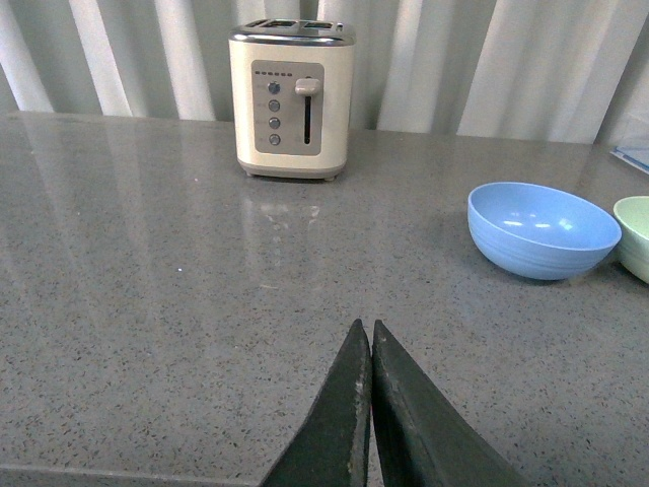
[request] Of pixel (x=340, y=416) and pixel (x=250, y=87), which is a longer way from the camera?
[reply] Pixel (x=250, y=87).
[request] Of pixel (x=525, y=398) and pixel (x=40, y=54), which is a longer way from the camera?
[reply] Pixel (x=40, y=54).
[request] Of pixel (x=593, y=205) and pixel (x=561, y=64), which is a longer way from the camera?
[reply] Pixel (x=561, y=64).
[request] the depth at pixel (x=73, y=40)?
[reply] 73.4 cm.
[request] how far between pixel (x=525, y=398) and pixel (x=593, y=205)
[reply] 23.1 cm.
